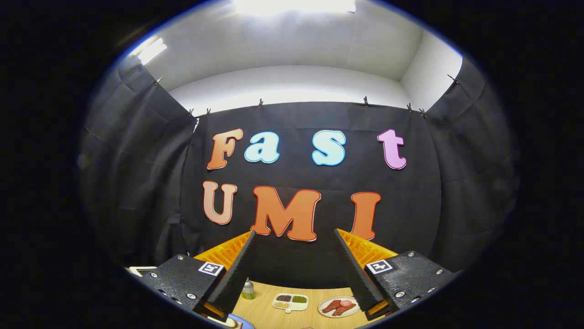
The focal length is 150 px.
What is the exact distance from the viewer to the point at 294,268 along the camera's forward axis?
25.28 inches

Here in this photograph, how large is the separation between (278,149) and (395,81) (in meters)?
2.326

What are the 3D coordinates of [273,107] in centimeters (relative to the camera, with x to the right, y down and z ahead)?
(-15.1, -48.6, 91.6)

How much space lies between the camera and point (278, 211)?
72.4 centimetres

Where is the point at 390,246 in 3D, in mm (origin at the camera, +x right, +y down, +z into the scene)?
(482, 447, 549)

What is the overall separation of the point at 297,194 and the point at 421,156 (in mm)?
737

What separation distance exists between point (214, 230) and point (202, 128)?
38.92 inches

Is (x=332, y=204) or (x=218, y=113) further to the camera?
(x=218, y=113)

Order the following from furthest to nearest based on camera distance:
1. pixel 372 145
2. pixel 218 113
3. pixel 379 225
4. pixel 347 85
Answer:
pixel 347 85
pixel 218 113
pixel 372 145
pixel 379 225

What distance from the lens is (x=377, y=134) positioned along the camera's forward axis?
0.699 m

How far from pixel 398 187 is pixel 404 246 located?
37.7 centimetres

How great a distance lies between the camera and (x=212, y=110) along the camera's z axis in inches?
54.92

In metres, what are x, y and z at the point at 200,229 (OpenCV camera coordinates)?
(-0.729, 0.517, 0.894)

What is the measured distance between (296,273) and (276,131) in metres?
0.930

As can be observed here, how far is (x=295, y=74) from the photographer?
1.545m

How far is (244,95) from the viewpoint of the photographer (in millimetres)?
1459

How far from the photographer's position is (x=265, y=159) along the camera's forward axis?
80.5 centimetres

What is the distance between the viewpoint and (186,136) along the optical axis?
1099 millimetres

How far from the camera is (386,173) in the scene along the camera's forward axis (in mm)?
641

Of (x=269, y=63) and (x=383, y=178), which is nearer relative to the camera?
(x=383, y=178)

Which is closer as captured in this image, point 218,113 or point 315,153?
point 315,153

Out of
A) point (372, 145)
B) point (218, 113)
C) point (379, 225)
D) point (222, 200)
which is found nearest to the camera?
point (379, 225)

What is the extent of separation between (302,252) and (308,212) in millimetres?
255
